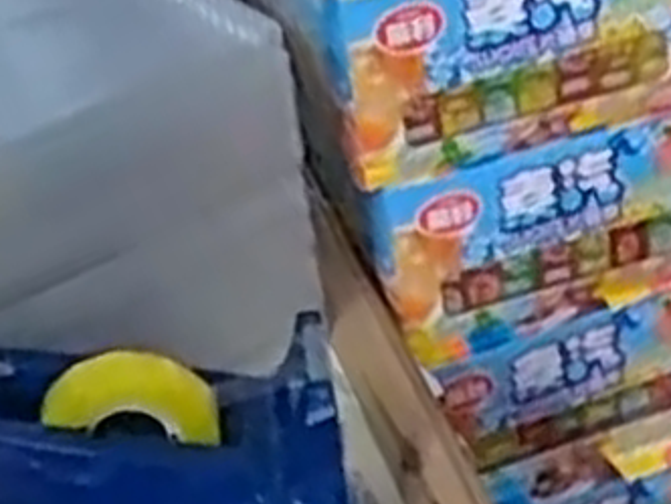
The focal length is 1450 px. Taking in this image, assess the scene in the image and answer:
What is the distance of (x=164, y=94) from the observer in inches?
19.79

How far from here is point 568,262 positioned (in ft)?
2.06

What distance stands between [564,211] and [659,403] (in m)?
0.13

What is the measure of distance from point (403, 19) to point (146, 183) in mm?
116

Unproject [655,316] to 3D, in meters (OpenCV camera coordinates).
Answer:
(0.145, 0.029, 0.660)

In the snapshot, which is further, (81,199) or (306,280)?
(306,280)

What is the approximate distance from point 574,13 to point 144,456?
0.790 feet

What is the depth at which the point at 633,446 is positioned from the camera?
0.69m

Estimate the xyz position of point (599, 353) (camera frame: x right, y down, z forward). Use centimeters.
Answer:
(11.9, 4.6, 65.9)

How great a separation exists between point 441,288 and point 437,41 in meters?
0.12

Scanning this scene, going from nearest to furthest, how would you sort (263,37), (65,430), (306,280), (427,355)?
(65,430), (263,37), (306,280), (427,355)

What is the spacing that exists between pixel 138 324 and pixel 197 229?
4.1cm

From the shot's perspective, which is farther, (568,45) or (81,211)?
(568,45)

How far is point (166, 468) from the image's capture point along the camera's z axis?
1.584 ft

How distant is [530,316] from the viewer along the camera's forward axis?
0.64 meters

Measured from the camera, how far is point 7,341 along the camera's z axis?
499 mm

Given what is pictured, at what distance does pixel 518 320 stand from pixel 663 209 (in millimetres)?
79

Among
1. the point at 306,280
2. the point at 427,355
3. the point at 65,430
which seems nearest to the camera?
the point at 65,430

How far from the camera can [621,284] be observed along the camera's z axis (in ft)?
2.12

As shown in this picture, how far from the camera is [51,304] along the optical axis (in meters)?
0.51

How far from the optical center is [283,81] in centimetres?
52.7

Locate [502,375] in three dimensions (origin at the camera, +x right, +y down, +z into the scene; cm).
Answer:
(7.4, 5.5, 64.6)

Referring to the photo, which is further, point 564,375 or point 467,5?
point 564,375
